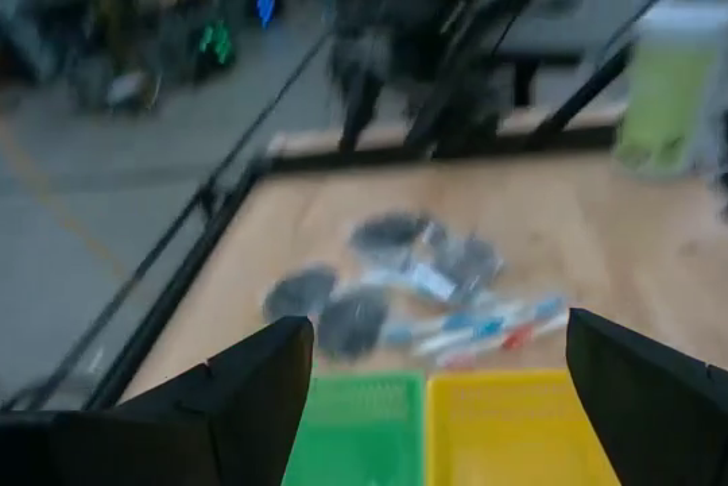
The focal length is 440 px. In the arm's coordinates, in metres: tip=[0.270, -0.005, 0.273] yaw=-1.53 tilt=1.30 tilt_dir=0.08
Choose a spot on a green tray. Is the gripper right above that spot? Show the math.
Green tray: pixel (359, 443)
Where the gripper would land: below the image
Offset right in the image: about -0.081 m
Offset up in the image: about 0.133 m
Image right, in the arm's axes = (cos(yaw), sin(yaw)) = (cos(-1.53), sin(-1.53)) = (0.041, -0.999)
Image up, in the arm's axes = (-sin(yaw), cos(yaw)) = (0.999, 0.041)
Move = offset right * image right + offset up * image up = -0.081 * (0.041, -0.999) + 0.133 * (0.999, 0.041) = (0.130, 0.086) m
New position = tip + move = (0.270, -0.005) + (0.130, 0.086) = (0.400, 0.081) m
Length of the move = sqrt(0.130^2 + 0.086^2) = 0.156 m
Lined up (within 0.02 m)? 0.156 >= 0.02, so no
